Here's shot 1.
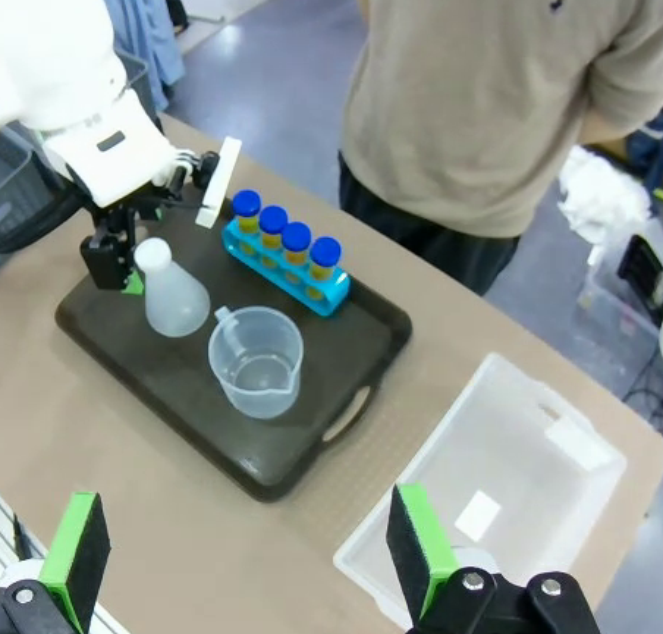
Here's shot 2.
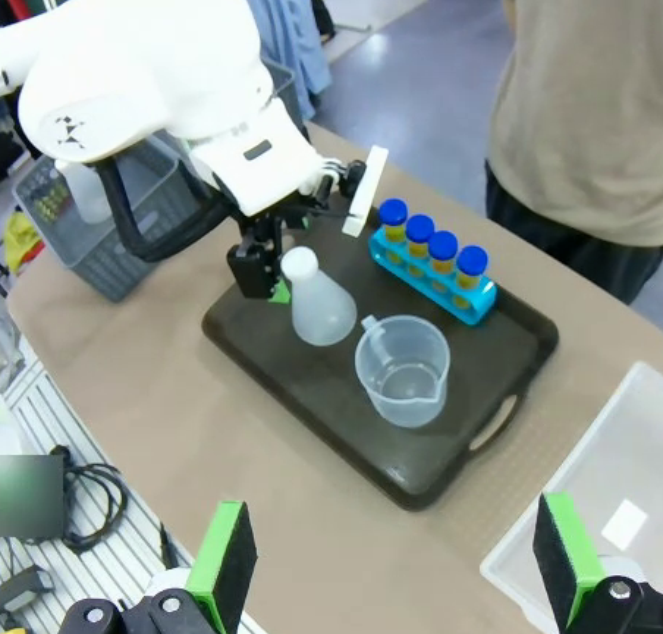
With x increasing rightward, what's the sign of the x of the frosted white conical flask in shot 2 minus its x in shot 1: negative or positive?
positive
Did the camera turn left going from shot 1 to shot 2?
yes
